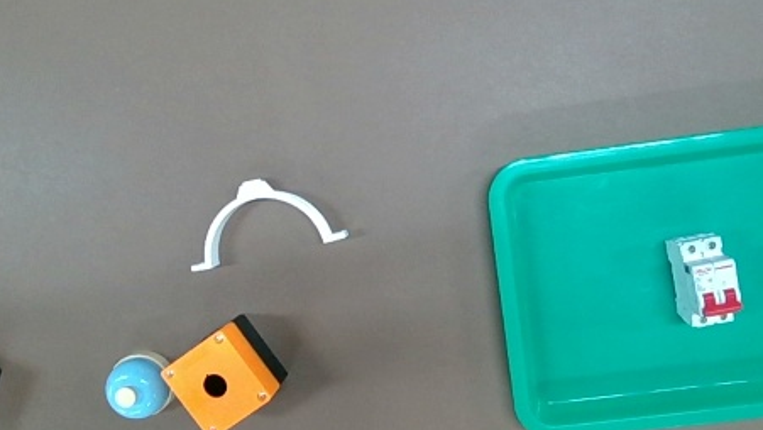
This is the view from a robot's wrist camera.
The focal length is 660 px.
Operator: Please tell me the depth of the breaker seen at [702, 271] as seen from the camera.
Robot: roughly 0.544 m
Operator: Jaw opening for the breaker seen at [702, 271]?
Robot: roughly 0.054 m
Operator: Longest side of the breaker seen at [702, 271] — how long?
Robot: roughly 0.076 m
